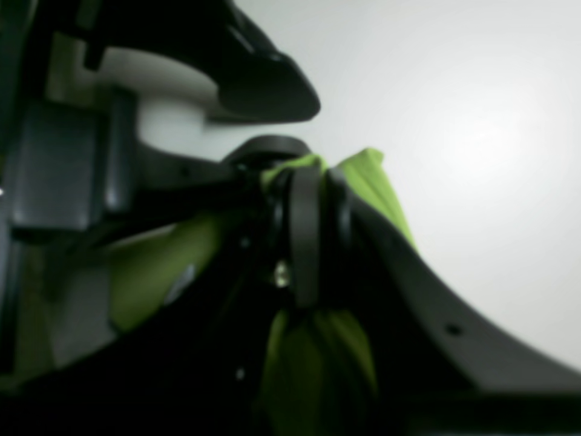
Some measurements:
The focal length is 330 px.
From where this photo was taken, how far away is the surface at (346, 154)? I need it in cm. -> Its depth is about 15.1 centimeters.
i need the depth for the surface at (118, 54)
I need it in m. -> Close to 0.169 meters.
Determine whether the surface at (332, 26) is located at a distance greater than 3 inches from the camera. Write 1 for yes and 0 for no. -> 1
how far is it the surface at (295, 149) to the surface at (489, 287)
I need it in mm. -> About 107 millimeters, straight-line.
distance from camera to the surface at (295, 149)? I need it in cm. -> Estimated at 14.9 centimeters.
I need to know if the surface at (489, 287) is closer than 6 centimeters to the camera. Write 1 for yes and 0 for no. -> 0
